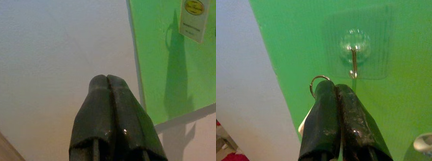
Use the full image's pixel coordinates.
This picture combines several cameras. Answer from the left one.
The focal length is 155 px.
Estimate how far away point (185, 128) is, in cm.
39.8
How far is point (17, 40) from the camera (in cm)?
23.4
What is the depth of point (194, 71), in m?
0.31
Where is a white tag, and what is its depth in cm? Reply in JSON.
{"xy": [194, 9], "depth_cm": 23.2}
